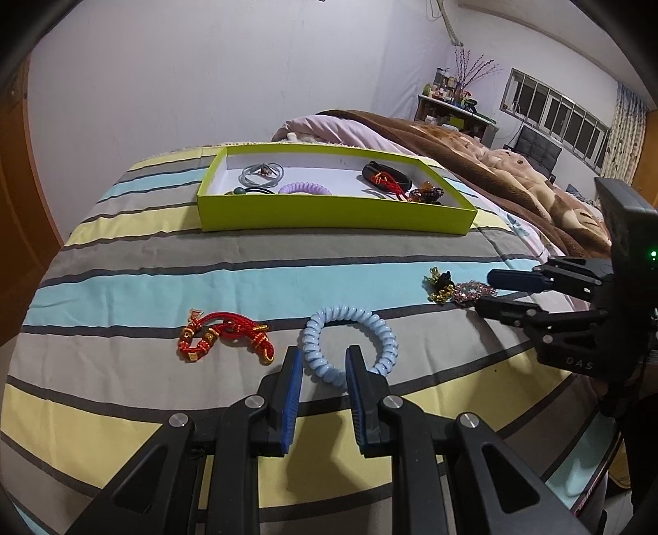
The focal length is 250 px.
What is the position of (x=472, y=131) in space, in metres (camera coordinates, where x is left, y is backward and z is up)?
(-1.399, -1.774, 1.493)

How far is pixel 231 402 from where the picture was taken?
11.2cm

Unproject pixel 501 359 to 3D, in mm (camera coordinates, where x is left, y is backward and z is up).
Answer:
(-129, -149, -53)

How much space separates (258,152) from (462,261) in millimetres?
274

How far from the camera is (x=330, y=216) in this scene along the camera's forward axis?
0.689 feet

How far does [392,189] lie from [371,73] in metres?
1.78

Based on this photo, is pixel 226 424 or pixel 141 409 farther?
pixel 141 409

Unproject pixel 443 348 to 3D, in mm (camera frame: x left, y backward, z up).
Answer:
(-77, -151, -40)

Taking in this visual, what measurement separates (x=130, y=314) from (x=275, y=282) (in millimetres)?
106

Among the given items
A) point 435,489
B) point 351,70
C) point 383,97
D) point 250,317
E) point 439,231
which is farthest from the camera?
point 383,97

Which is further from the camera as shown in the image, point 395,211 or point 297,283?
point 395,211

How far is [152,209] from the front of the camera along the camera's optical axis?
0.700 feet

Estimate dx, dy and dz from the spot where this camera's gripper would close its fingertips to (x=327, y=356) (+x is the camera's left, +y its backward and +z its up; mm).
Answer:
(-1, -8, -4)

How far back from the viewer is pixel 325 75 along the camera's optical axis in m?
1.14

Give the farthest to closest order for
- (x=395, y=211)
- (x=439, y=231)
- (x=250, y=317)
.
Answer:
(x=439, y=231) > (x=395, y=211) > (x=250, y=317)

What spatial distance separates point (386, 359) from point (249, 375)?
0.08 metres

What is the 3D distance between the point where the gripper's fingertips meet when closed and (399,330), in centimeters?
5.5

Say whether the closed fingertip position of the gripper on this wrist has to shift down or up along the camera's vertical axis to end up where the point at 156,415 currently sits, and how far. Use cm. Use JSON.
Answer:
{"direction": "down", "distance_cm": 3.1}

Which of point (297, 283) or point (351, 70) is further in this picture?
point (351, 70)

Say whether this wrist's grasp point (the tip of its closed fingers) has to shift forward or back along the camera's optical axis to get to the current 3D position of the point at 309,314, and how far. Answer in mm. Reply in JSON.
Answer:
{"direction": "forward", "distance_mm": 26}

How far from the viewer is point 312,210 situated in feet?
0.66

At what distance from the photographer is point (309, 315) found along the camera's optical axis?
15.5 centimetres

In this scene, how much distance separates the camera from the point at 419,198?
27.9 cm

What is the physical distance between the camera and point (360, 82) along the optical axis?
4.319 feet

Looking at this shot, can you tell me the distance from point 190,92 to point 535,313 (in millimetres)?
1336

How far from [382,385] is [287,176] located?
27.0 cm

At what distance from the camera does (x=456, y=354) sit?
0.489 ft
